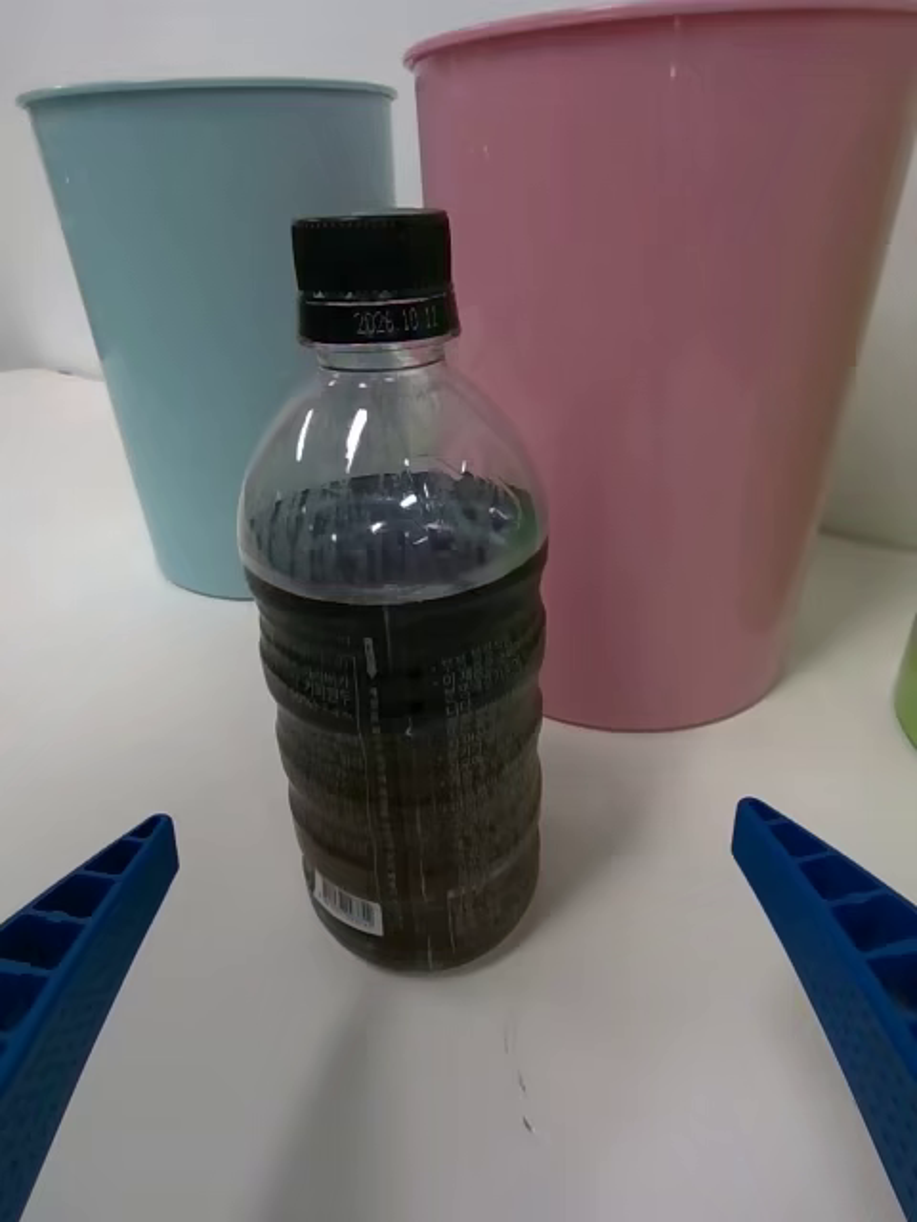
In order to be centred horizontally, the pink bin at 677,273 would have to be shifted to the left.
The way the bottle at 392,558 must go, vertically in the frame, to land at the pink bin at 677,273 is up.
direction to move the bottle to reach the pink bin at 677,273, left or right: right
